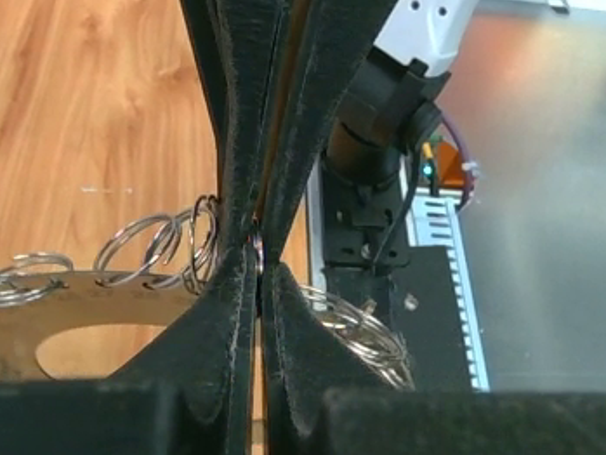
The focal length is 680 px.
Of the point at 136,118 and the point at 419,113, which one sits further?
the point at 136,118

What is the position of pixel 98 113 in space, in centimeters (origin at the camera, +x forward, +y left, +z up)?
(58.1, 18.0, 10.0)

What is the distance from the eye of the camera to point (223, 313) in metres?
0.105

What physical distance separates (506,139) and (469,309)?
0.193 meters

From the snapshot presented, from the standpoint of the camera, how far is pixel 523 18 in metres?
0.756

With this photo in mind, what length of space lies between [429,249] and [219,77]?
1.424ft

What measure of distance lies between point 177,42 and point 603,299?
1.455ft

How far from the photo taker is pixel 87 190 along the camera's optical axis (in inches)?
21.28

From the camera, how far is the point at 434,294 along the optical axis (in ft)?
1.797

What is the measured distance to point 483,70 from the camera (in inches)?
27.57

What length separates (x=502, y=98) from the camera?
2.241ft

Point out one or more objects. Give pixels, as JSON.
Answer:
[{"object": "keyring", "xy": [70, 325]}]

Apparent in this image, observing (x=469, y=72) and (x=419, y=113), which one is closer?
(x=419, y=113)

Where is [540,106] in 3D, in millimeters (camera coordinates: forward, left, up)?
(687, -237, 122)

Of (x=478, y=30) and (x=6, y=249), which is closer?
(x=6, y=249)

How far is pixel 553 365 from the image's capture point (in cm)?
53.8

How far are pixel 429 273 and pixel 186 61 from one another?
29.7cm

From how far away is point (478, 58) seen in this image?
2.323 ft
